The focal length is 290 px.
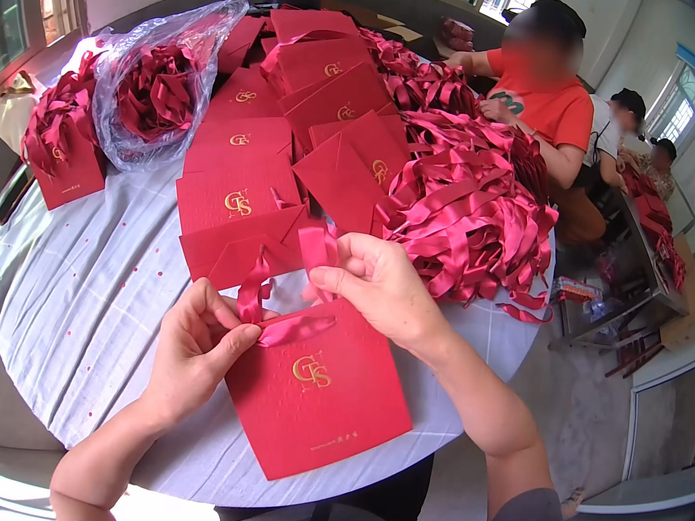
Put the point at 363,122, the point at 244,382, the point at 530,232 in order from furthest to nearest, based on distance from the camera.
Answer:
the point at 363,122
the point at 530,232
the point at 244,382

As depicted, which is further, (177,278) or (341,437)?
(177,278)

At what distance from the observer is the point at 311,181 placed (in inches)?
11.83

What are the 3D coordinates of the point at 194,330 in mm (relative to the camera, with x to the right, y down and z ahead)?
(-112, 52, 184)

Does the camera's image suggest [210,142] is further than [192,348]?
Yes

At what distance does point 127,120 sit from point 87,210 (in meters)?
0.152

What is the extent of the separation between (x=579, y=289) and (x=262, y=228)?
1.726m

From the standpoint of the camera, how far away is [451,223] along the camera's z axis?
0.967ft

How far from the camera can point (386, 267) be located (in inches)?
8.43

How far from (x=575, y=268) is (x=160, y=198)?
2240mm

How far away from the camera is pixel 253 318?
21.4 centimetres

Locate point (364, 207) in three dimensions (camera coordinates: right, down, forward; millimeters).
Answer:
(19, -61, 322)

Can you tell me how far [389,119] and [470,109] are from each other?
0.229m

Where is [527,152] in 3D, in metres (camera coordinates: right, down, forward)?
(0.324, -0.192, 0.412)

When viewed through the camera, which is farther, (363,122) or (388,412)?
(363,122)

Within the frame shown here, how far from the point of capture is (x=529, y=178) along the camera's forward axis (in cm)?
42.9

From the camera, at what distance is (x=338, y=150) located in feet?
0.991

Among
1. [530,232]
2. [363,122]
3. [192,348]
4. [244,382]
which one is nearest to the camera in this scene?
[192,348]

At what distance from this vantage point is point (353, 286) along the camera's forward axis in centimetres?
21.4

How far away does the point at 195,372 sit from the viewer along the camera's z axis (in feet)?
0.534

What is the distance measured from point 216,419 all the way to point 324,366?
126 mm

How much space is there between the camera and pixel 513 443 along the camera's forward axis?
21.4cm

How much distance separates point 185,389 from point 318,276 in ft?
0.445
